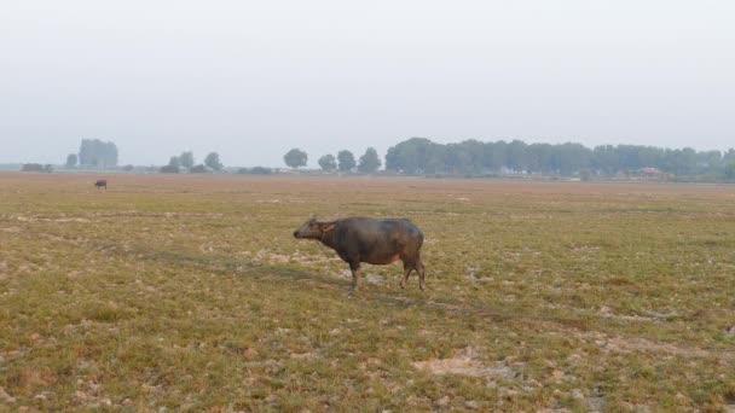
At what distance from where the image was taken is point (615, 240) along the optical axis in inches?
1257

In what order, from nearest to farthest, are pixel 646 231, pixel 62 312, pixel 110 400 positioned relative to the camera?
pixel 110 400
pixel 62 312
pixel 646 231

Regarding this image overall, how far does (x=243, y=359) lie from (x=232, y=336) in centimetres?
133

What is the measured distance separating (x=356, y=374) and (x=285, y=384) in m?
1.30

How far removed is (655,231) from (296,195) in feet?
161

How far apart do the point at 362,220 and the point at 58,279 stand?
9.02m

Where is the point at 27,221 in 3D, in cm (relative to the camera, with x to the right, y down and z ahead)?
(-1977, 88, 3647)

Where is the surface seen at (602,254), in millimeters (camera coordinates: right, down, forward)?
(10270, 2086, 27422)

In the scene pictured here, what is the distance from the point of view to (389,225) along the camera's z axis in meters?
19.7

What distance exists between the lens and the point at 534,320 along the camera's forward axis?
15.4 m

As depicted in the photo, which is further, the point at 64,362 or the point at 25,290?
the point at 25,290

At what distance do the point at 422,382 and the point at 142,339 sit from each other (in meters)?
5.79

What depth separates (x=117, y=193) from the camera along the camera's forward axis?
237 feet

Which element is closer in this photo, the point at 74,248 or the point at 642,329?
the point at 642,329

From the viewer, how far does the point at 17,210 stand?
43625mm

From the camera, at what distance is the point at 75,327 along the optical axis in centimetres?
1345

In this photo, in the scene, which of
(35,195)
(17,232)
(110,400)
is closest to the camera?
(110,400)

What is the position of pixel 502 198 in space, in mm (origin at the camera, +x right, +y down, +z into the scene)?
(16264, -948, 75750)

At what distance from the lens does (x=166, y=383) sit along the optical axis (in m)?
10.8

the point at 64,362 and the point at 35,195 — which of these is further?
the point at 35,195

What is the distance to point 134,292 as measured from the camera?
1681 cm

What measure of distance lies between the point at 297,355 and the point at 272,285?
7081mm

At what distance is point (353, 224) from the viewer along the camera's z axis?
65.9 feet
